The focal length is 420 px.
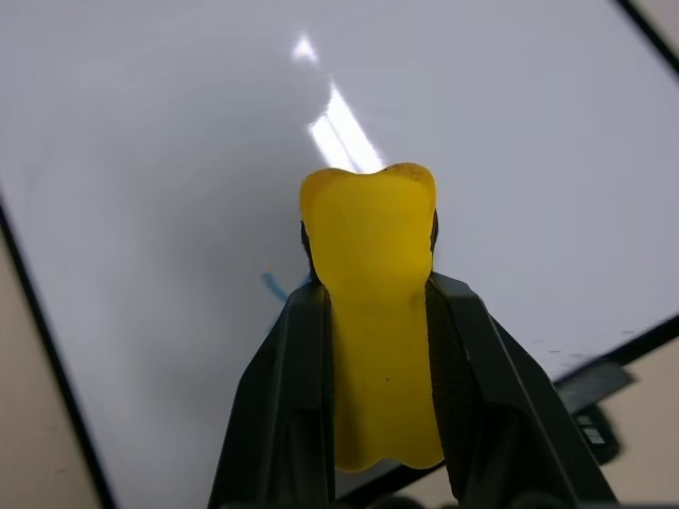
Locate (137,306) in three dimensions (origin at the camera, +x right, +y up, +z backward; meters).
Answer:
(-0.069, -0.019, -0.147)

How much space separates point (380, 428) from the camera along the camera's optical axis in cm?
8.7

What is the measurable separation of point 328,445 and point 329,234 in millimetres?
43

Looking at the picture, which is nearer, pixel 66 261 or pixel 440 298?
pixel 440 298

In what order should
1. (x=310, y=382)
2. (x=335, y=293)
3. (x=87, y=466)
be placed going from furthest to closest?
(x=87, y=466)
(x=335, y=293)
(x=310, y=382)

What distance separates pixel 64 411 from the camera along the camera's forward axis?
140mm

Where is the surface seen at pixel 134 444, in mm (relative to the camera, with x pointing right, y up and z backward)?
(-66, -63, -137)

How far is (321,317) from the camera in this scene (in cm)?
7.7

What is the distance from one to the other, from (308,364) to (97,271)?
0.377 feet

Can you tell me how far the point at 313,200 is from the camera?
0.094 metres

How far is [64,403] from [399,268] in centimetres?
12.6

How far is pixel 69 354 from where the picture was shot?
0.139 metres

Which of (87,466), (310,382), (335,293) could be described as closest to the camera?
(310,382)

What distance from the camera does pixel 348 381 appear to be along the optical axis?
88 millimetres

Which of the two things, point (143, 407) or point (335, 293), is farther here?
point (143, 407)

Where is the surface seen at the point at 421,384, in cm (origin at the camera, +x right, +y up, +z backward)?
(1.9, -2.7, -8.8)

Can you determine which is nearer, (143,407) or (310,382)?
(310,382)

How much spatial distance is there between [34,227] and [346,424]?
13.5 cm

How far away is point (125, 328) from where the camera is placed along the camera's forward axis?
5.69 inches

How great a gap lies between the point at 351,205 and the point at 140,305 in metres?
0.095

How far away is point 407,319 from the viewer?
89 millimetres

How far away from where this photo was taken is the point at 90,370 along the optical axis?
5.46 inches
